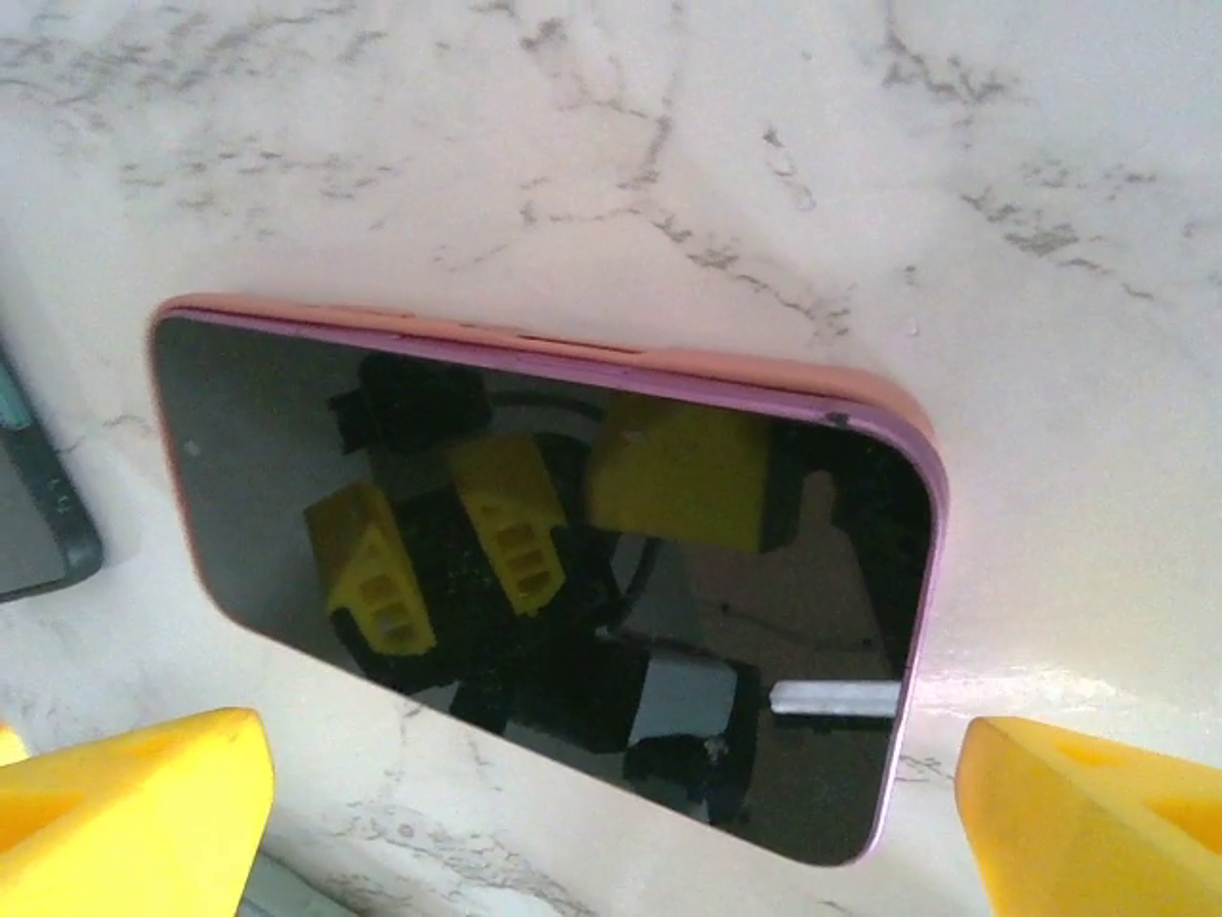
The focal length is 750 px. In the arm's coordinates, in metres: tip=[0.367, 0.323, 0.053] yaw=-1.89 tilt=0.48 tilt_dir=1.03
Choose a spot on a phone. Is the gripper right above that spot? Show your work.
Phone: at (579, 545)
Going straight down, the gripper lands at: (693, 652)
Error right in the picture: about -0.018 m
Error up in the picture: about 0.014 m
Picture right, in the arm's axes = (cos(yaw), sin(yaw)) = (cos(-1.89), sin(-1.89)) = (-0.314, -0.949)
Picture up, in the arm's axes = (-sin(yaw), cos(yaw)) = (0.949, -0.314)
Move = error right * picture right + error up * picture up = -0.018 * (-0.314, -0.949) + 0.014 * (0.949, -0.314) = (0.019, 0.013) m
Target = tip + move = (0.367, 0.323) + (0.019, 0.013) = (0.386, 0.336) m
Length of the move = sqrt(0.019^2 + 0.013^2) = 0.023 m
Lined up (within 0.02 m)? 0.023 >= 0.02, so no
